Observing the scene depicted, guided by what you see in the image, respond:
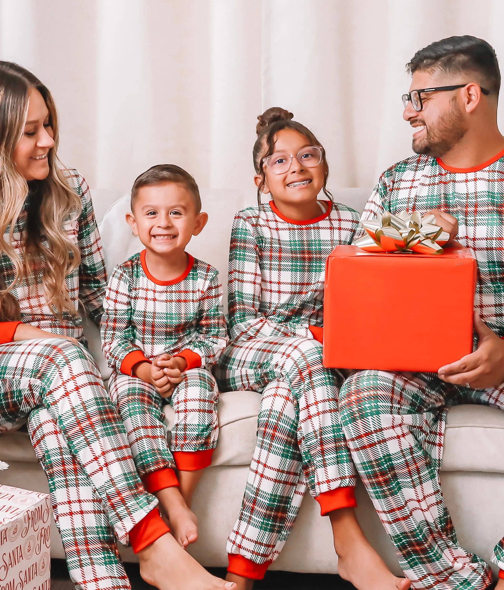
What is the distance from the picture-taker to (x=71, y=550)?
4.12 feet

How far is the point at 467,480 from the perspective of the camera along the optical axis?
1.35 meters

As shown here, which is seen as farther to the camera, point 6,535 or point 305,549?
point 305,549

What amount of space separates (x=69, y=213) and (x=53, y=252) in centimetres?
10

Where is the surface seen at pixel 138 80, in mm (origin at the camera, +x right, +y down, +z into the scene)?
(-324, -613, 2282)

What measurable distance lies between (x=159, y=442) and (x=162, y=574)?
22cm

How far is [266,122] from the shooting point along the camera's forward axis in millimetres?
1821

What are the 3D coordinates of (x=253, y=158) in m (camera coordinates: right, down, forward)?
(0.00, -0.34, 1.98)

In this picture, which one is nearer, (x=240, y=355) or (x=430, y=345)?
(x=430, y=345)

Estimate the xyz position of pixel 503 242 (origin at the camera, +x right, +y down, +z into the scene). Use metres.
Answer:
(0.49, -0.10, 1.51)

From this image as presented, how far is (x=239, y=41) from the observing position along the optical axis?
223 cm

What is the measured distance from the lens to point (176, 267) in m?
1.65

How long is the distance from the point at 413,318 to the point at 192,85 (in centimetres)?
130

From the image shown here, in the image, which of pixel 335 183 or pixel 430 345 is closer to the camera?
pixel 430 345

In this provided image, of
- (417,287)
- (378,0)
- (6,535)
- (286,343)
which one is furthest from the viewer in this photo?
(378,0)

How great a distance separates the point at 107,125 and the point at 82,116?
0.10 m

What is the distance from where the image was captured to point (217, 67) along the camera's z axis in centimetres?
225

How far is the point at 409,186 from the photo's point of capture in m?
1.63

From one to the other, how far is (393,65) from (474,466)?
122 cm

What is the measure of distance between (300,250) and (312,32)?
0.76 m

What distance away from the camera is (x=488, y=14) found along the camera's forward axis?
212 centimetres

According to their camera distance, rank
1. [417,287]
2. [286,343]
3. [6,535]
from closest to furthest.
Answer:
1. [6,535]
2. [417,287]
3. [286,343]

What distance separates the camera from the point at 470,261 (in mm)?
1249
